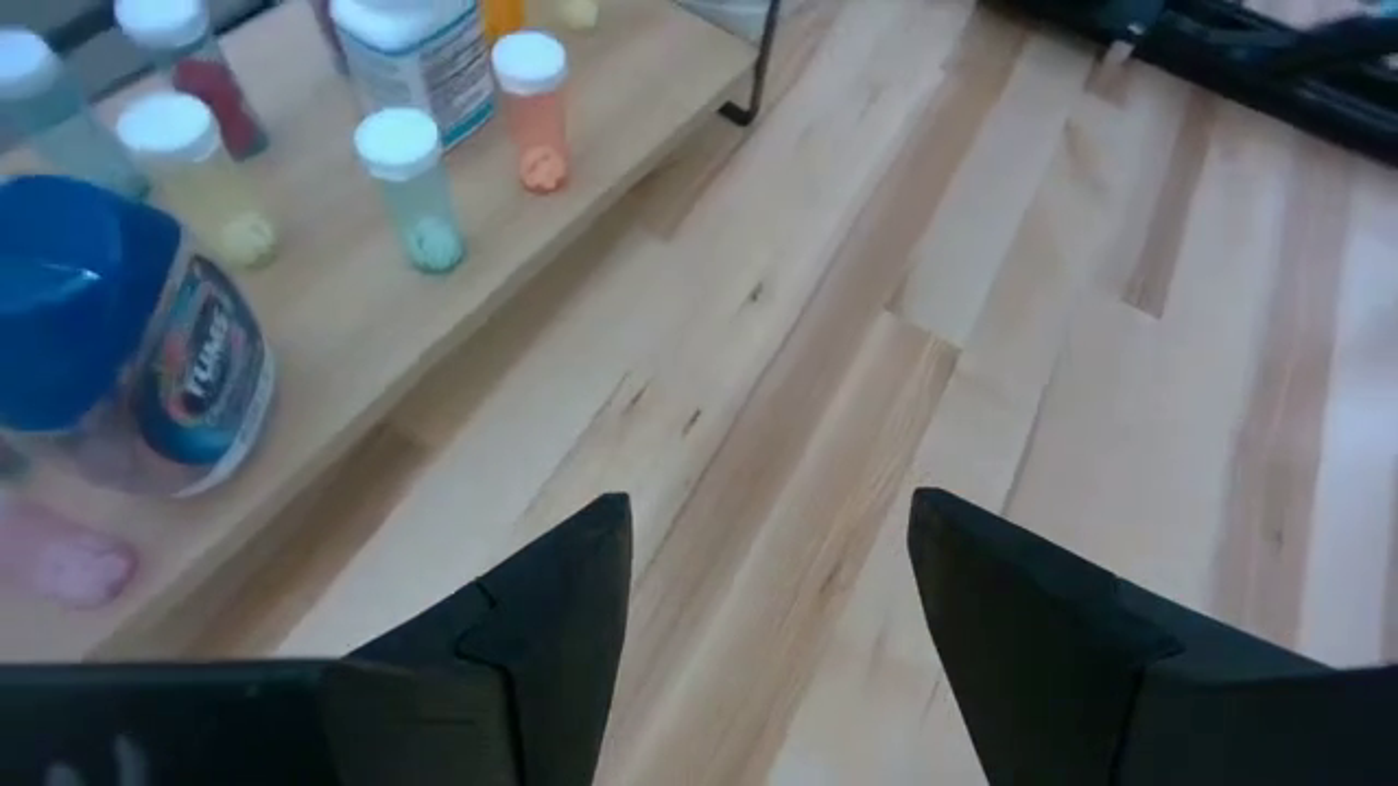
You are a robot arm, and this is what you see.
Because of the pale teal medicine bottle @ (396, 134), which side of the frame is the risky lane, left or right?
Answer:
Left
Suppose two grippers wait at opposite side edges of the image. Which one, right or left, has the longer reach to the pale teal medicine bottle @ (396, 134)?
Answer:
Right
